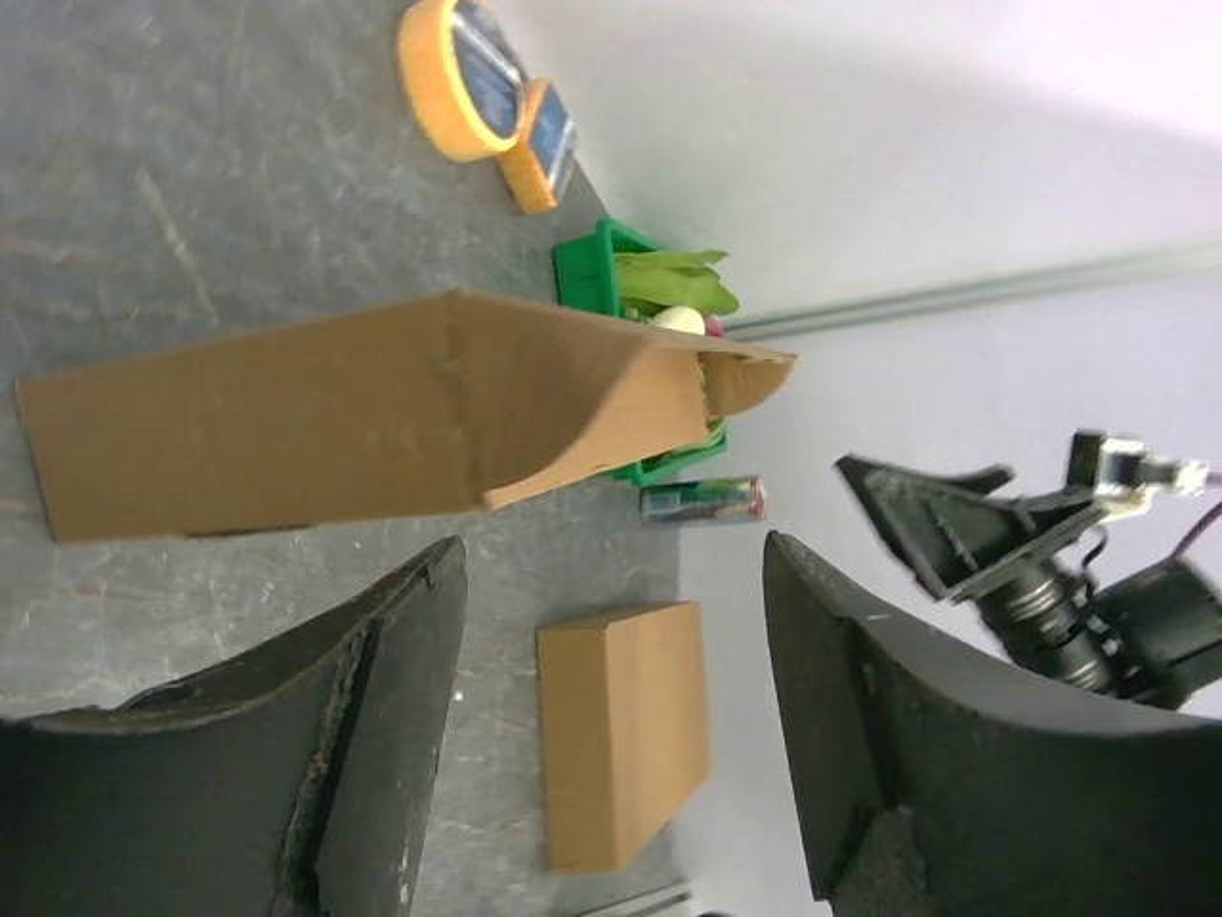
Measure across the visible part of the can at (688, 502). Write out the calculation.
True size ≈ 13.9 cm
Endpoints: (640, 506), (763, 497)
Size in pixels = √((763 − 640)² + (506 − 497)²) = 123 px
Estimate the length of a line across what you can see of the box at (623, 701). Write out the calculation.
True size ≈ 18.7 cm
Endpoints: (618, 612), (632, 856)
Size in pixels = √((632 − 618)² + (856 − 612)²) = 244 px
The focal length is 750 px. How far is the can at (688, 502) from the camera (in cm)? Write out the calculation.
Distance = focal length × true size / size in pixels = 750 × 13.9 / 123 = 84.8 cm
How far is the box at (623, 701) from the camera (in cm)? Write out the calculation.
Distance = focal length × true size / size in pixels = 750 × 18.7 / 244 = 57.5 cm
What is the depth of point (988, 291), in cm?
99.0
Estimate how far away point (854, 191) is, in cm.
86.6
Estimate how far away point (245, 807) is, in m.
0.063
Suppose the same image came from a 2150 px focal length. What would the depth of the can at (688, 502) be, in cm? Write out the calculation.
Distance = focal length × true size / size in pixels = 2150 × 13.9 / 123 = 243.0 cm
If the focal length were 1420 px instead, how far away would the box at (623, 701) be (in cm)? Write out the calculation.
Distance = focal length × true size / size in pixels = 1420 × 18.7 / 244 = 108.8 cm
